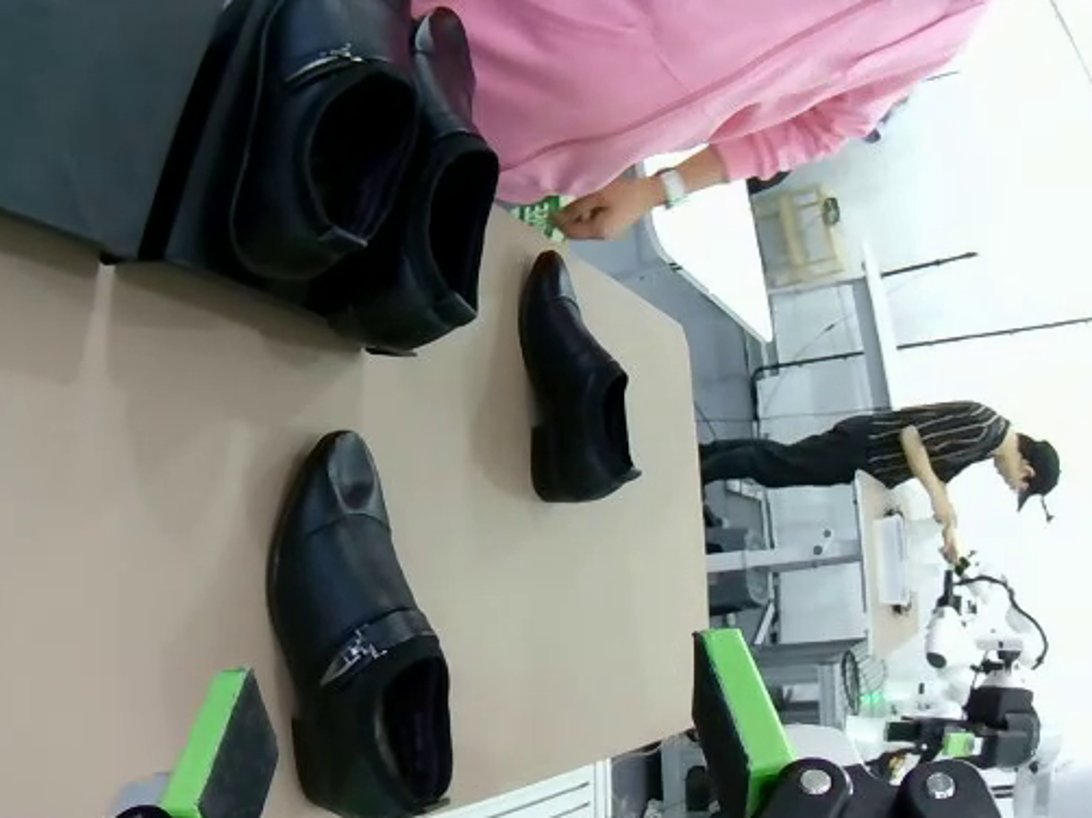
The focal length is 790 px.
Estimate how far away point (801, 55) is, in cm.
66.3
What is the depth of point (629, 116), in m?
0.75
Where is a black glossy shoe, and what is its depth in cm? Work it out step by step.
Location: (579, 379)
Opposite edges: (532, 381), (623, 370)
Size in pixels = √((623 − 532)² + (381 − 370)²) = 92 px
True size ≈ 9.6 cm
Distance from the camera = focal length × true size ÷ size in pixels = 790 × 9.6 ÷ 92 = 82.4 cm
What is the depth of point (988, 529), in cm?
343.1
